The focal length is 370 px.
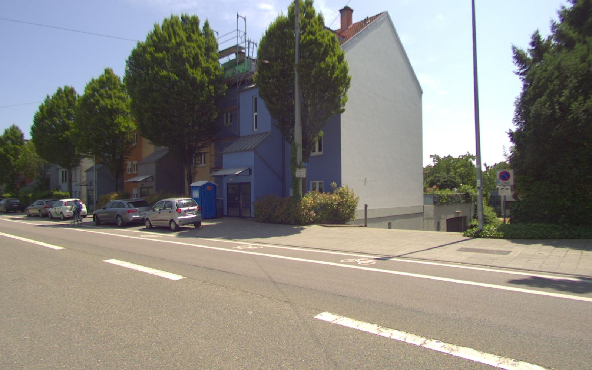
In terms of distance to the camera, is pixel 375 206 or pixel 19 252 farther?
pixel 375 206

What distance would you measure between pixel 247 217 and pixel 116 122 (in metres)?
15.5

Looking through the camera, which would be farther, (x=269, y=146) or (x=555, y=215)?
(x=269, y=146)

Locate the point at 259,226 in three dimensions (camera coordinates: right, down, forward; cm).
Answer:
(-178, 195, 1796)

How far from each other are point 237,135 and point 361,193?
9032 mm

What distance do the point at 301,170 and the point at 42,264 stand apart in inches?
461

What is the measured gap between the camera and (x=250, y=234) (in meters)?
15.5

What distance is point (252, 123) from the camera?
2352 cm

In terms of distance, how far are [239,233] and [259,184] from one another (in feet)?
19.9

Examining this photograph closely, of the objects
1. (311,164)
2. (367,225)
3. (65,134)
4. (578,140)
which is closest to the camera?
(578,140)

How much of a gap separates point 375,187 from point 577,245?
13.3 m

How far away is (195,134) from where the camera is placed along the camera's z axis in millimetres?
23444

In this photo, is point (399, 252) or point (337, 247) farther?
point (337, 247)

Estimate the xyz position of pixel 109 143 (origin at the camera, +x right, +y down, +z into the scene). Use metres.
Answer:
(-15.60, -3.35, 30.34)

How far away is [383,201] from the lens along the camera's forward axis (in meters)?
24.0

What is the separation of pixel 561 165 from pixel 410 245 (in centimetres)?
594

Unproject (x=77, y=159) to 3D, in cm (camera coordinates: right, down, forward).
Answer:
(-2292, -257, 3801)

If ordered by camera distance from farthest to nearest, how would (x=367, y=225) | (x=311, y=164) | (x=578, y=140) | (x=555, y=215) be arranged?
(x=311, y=164) → (x=367, y=225) → (x=555, y=215) → (x=578, y=140)

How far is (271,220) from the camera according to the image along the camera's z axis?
18589mm

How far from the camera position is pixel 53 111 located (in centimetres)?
3710

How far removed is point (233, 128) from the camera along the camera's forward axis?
26.4m

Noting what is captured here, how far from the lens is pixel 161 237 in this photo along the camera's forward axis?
1507cm

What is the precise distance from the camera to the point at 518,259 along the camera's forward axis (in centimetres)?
888
